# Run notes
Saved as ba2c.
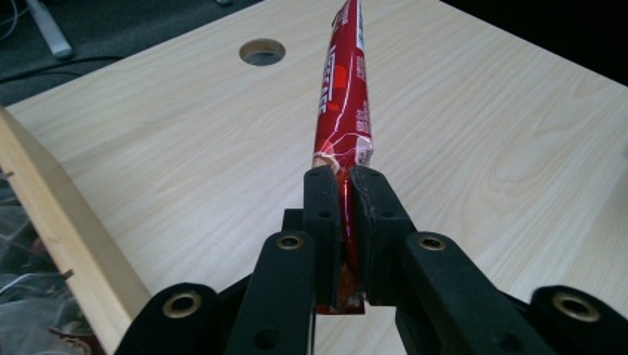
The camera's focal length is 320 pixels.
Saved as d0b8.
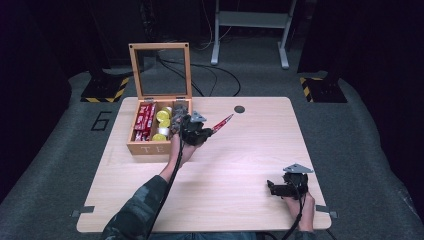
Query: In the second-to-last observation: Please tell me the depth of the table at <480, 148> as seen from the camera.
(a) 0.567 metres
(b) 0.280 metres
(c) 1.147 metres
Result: b
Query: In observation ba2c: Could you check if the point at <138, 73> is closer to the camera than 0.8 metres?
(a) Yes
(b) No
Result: a
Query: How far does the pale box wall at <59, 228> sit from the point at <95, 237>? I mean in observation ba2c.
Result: 0.024 metres
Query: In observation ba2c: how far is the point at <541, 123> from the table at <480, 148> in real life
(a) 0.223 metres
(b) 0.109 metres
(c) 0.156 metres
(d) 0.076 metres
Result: d
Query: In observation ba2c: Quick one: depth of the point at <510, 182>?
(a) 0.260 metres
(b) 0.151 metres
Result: a
